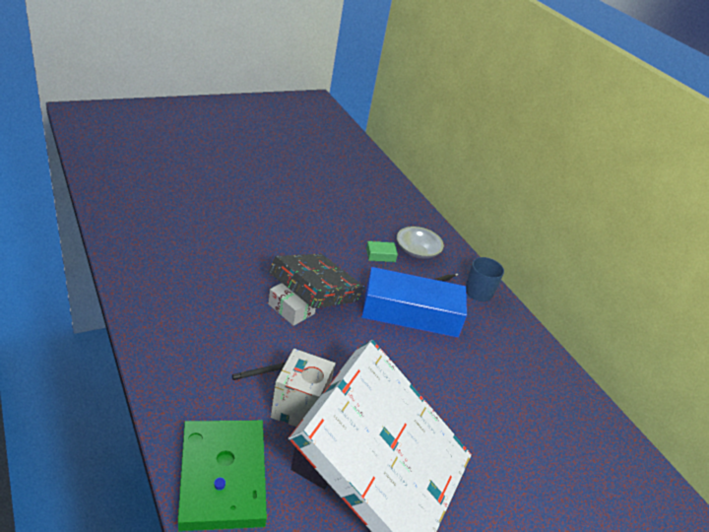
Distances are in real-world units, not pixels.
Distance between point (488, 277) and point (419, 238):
0.181 m
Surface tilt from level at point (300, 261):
22°
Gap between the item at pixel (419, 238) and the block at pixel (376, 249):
0.006 m
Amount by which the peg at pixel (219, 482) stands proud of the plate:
0.006 m
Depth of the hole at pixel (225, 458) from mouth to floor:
0.008 m
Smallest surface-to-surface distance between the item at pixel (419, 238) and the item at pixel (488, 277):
0.069 m
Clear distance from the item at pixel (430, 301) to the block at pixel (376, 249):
0.078 m
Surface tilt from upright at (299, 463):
0°
